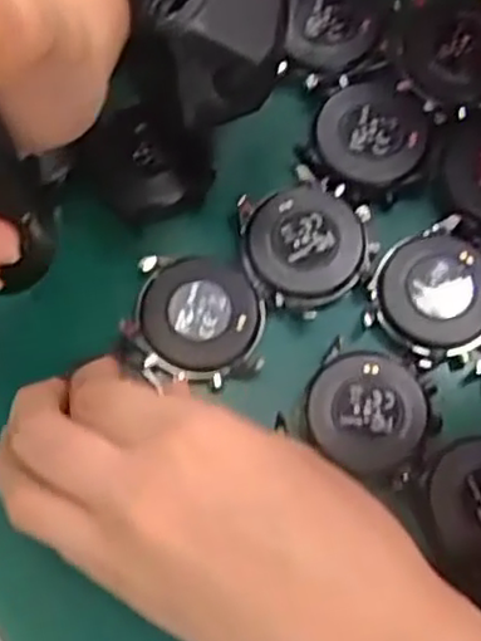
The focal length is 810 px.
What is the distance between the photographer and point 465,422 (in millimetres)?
292

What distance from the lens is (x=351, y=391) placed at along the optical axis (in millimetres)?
287

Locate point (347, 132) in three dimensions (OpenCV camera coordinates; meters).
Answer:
(0.039, -0.068, 0.319)

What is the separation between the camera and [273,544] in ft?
0.673

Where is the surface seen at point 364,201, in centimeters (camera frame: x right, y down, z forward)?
(4.6, -4.3, 32.0)

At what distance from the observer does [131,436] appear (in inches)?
8.63

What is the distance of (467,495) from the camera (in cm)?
27.8

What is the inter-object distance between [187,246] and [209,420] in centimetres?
10.6

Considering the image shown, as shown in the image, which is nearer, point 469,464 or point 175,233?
point 469,464

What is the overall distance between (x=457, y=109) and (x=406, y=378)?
108mm

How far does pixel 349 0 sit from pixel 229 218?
3.80 inches

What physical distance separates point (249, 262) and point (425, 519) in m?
0.110

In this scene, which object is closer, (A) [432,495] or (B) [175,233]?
(A) [432,495]

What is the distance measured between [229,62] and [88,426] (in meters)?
0.112

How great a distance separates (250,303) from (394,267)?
0.054 m

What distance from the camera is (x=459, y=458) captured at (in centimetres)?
28.4

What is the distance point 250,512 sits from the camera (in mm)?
207

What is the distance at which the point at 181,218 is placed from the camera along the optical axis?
31.5 cm

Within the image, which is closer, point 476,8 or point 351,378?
point 351,378

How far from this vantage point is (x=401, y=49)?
1.109 ft

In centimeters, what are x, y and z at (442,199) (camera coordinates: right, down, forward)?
(7.4, -4.3, 31.6)
